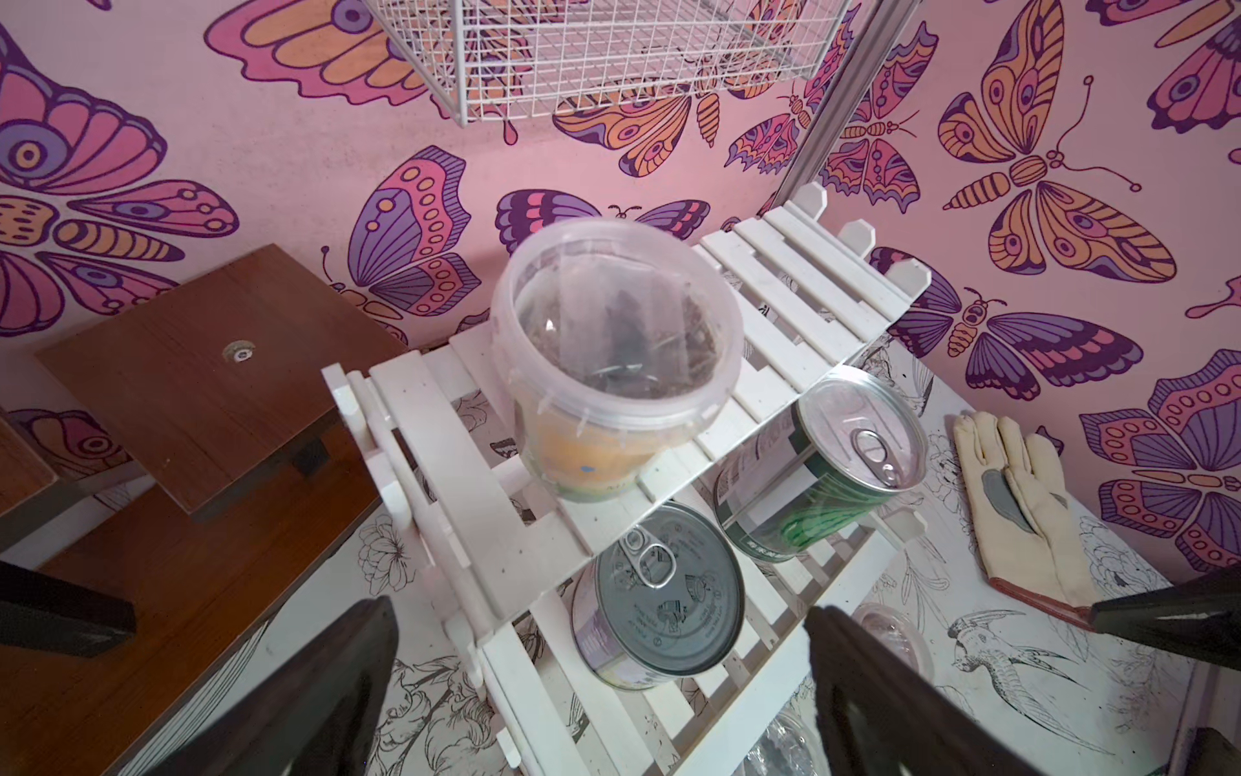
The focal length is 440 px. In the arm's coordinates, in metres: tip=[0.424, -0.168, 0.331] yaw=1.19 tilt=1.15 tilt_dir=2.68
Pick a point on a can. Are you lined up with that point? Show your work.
Can: at (661, 591)
Where the gripper would land, going straight down: (543, 702)
Offset right in the picture: about 0.047 m
Offset up in the picture: about 0.036 m
Picture right, in the arm's axes = (cos(yaw), sin(yaw)) = (cos(1.19), sin(1.19)) = (0.372, 0.928)
Picture up, in the arm's axes = (-sin(yaw), cos(yaw)) = (-0.928, 0.372)
Move = offset right * picture right + offset up * picture up = 0.047 * (0.372, 0.928) + 0.036 * (-0.928, 0.372) = (-0.016, 0.057) m
Target = tip + move = (0.424, -0.168) + (-0.016, 0.057) = (0.408, -0.111) m
Distance to move = sqrt((-0.016)^2 + 0.057^2) = 0.059 m
Lined up (within 0.02 m)? 0.059 >= 0.02, so no
